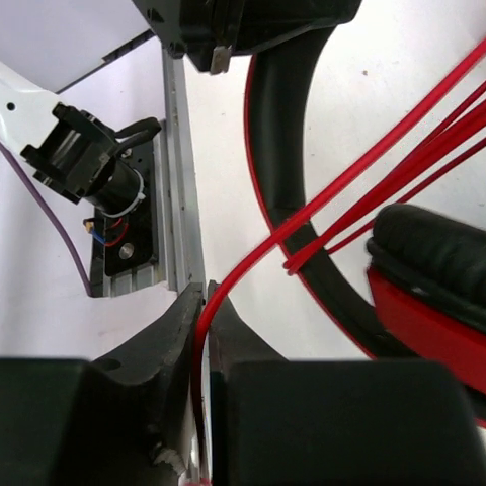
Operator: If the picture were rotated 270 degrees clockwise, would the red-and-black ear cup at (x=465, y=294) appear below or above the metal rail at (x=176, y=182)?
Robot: above
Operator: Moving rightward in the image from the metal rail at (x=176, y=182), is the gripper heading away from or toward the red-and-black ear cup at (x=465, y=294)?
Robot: toward
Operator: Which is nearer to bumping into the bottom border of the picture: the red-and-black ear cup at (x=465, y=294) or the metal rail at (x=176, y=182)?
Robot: the red-and-black ear cup
